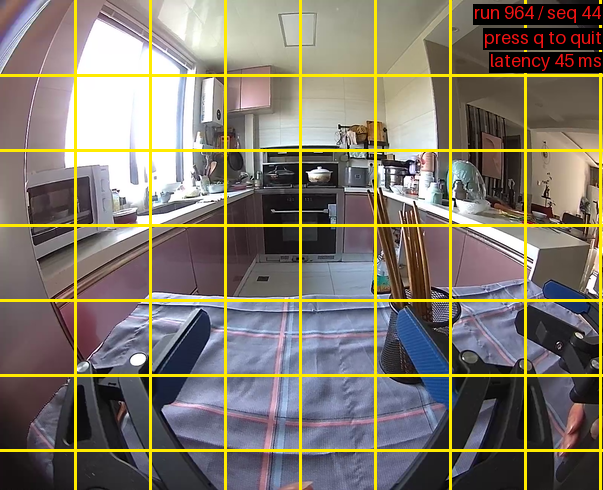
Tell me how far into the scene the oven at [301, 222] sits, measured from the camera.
239 cm
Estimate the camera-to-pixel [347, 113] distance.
253 cm
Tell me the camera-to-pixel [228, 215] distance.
157 cm
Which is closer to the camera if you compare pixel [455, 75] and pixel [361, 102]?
pixel [455, 75]
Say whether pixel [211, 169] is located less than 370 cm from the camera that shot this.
yes
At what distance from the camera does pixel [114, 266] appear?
50 cm
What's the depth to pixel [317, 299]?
42 cm
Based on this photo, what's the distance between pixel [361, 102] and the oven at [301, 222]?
173 cm
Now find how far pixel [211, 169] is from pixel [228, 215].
86 cm
